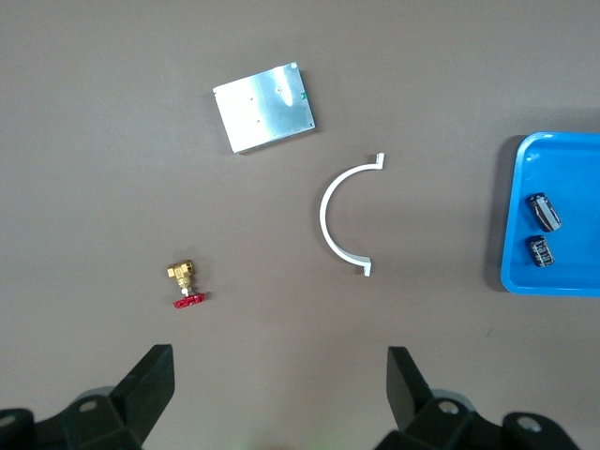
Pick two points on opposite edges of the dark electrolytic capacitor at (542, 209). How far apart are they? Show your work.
Physical span: about 6.6 cm
Edge pixels: (534, 194), (554, 229)
Span in the image = sqrt((554 - 534)^2 + (229 - 194)^2) = 40 px
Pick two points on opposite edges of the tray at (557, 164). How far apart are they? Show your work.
Physical span: about 26.5 cm
Edge pixels: (550, 131), (550, 294)
Span in the image = 294 - 131 = 163 px
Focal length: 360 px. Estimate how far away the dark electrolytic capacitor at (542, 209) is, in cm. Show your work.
Distance = focal length * physical span / span in the image = 360 * 6.6 / 40 = 59.4 cm
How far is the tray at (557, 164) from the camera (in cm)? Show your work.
Distance = focal length * physical span / span in the image = 360 * 26.5 / 163 = 58.5 cm
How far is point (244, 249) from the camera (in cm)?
61.6
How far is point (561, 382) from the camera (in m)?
0.661
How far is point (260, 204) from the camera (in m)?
0.603
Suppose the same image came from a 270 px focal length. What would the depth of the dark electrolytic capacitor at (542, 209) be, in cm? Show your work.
Distance = focal length * physical span / span in the image = 270 * 6.6 / 40 = 44.5 cm
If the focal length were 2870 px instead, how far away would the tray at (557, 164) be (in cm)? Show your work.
Distance = focal length * physical span / span in the image = 2870 * 26.5 / 163 = 466.6 cm
